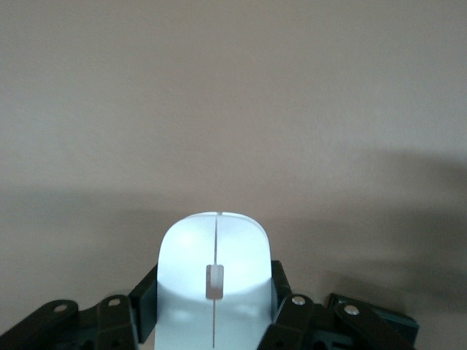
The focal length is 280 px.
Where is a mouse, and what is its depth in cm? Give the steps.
Position in the image: (214, 295)
Opposite edges: (157, 281), (271, 281)
Apparent size = 271 - 157 = 114 px
Physical size ≈ 5.4 cm
Depth = focal length × physical size / apparent size = 280 × 5.4 / 114 = 13.3 cm
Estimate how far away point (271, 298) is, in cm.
13.5
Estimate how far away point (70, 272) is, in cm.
24.3
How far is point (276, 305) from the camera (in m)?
0.13
